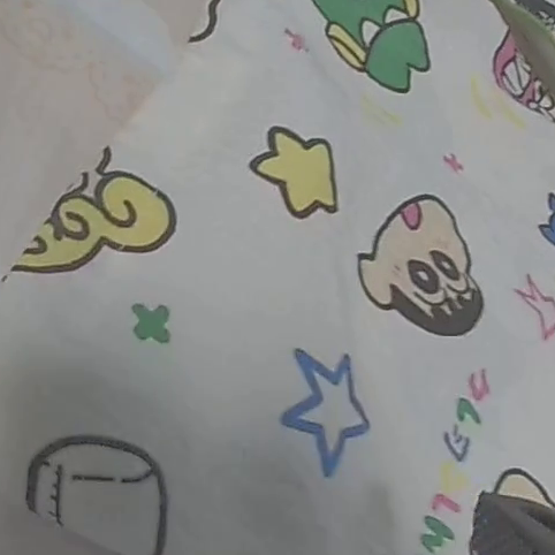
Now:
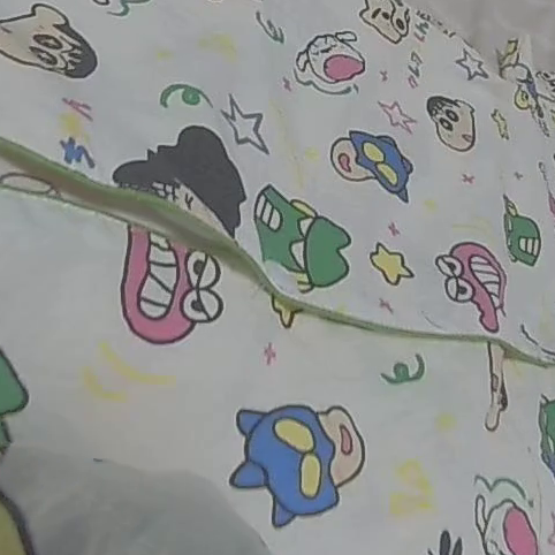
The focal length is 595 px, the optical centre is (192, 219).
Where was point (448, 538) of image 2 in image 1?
moved
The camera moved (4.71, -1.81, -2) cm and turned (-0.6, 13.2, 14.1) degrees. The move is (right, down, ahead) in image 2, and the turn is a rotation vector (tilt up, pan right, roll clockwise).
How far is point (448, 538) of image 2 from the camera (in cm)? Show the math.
In image 1: it moved, so can't triangulate
Depth by eye ≈ 19.0 cm
